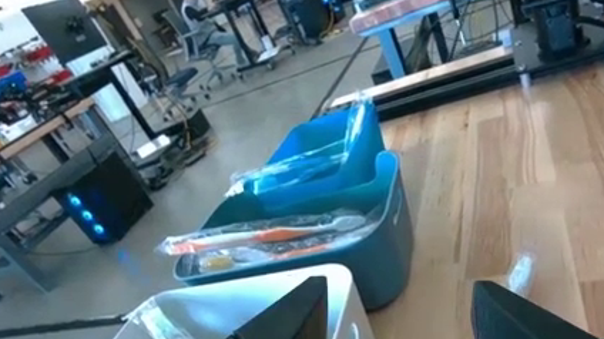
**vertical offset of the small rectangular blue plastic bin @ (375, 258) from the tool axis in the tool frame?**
down 8.5 cm

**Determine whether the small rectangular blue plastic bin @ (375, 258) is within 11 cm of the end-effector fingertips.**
no

